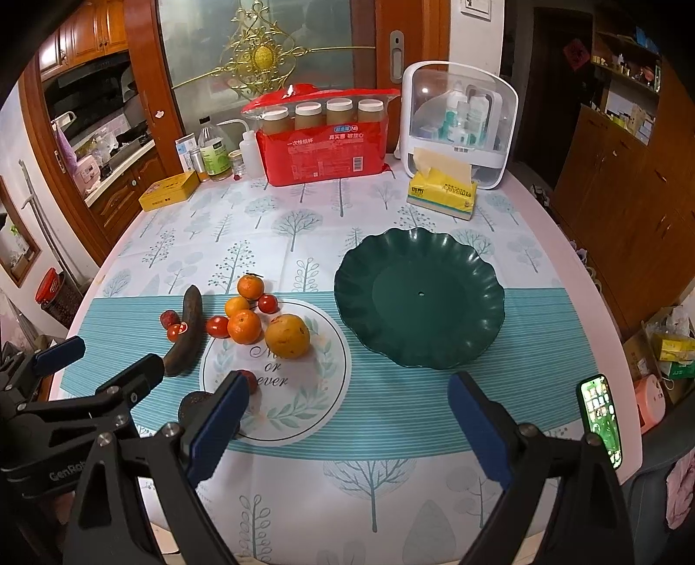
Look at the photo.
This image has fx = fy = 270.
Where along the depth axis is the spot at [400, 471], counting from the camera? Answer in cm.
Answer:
Maybe 23.2cm.
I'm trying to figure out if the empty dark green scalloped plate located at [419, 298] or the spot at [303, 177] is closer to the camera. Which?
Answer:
The closer one is the empty dark green scalloped plate located at [419, 298].
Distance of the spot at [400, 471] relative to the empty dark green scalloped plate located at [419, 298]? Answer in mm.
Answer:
It comes to 223mm.
